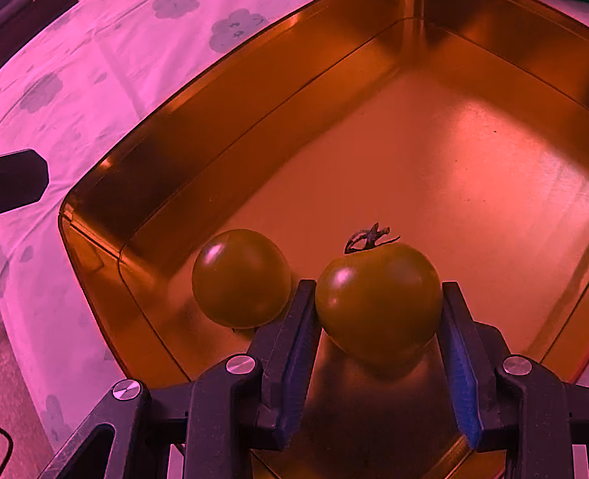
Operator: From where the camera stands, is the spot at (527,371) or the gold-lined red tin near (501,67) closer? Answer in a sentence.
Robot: In the depth comparison of the spot at (527,371) and the gold-lined red tin near (501,67), the closer one is the spot at (527,371).
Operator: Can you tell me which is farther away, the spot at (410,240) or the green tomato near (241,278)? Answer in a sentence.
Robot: Of the spot at (410,240) and the green tomato near (241,278), the more remote from the camera is the spot at (410,240).
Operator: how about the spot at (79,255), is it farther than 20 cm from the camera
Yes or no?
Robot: no
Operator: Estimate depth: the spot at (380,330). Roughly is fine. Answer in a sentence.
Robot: The distance from the camera to the spot at (380,330) is 10 cm.
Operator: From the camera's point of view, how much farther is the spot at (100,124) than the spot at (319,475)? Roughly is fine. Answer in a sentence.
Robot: Along the optical axis, the spot at (100,124) lies beyond the spot at (319,475) by 11 cm.
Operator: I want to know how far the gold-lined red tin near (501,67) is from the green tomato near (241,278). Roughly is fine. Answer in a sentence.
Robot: The segment joining the gold-lined red tin near (501,67) and the green tomato near (241,278) has a length of 18 cm.
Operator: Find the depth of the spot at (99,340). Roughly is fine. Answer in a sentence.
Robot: The distance between the lens and the spot at (99,340) is 17 cm.
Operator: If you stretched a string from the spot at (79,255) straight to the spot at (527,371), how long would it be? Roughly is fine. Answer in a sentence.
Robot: The distance separating the spot at (79,255) and the spot at (527,371) is roughly 15 cm.
